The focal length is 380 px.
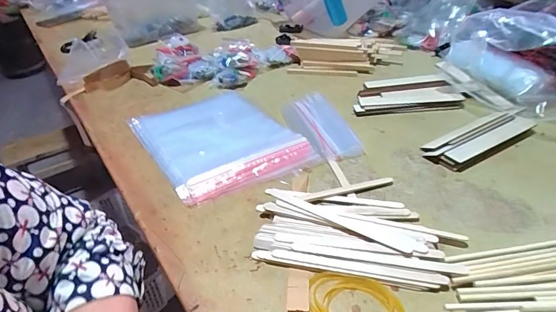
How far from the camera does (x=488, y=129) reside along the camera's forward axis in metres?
0.520

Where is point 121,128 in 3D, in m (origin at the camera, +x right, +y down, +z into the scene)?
(-0.251, -0.043, 0.605)

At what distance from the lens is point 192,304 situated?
12.91 inches

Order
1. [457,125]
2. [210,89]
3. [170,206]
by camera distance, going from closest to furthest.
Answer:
[170,206] → [457,125] → [210,89]

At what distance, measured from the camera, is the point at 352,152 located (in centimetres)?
50.9

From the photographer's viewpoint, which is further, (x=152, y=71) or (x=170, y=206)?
(x=152, y=71)

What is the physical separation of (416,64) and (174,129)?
1.599 feet

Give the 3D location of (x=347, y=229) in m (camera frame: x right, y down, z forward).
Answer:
(0.071, 0.074, 0.382)

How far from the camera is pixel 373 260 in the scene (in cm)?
35.1

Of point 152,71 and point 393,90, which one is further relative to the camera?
point 152,71

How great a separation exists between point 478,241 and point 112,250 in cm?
34.5

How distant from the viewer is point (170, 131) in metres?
0.598

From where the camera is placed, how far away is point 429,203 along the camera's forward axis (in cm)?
42.2

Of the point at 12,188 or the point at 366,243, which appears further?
the point at 366,243

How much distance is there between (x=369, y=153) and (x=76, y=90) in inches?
23.39

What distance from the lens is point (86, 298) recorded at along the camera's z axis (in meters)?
0.292

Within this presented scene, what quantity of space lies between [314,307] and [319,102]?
361 mm

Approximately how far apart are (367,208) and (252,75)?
0.439 m

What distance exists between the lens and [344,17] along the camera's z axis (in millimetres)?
859

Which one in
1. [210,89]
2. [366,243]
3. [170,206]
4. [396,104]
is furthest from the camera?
[210,89]

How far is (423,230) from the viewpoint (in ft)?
1.244

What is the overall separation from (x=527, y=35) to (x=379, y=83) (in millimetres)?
229

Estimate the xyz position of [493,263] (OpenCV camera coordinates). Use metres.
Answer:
(0.194, 0.097, 0.341)
